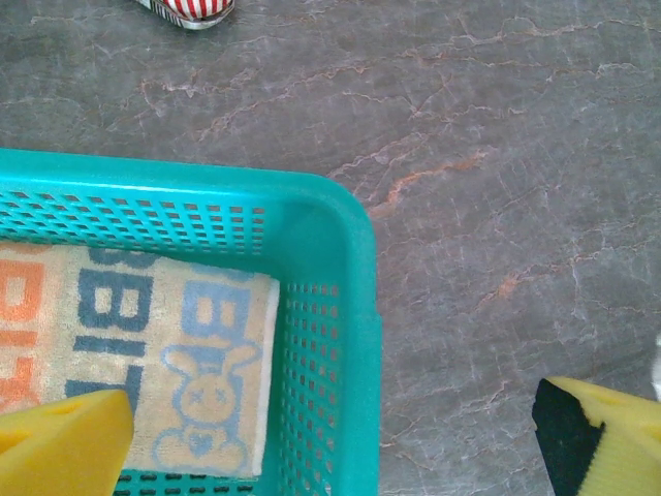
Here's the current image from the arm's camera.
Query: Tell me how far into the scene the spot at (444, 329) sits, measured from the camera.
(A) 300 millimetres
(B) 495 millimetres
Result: (A) 300 millimetres
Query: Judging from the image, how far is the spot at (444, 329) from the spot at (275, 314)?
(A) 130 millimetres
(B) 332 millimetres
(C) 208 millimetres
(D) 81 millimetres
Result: (A) 130 millimetres
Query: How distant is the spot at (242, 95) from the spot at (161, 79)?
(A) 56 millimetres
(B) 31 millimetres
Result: (A) 56 millimetres
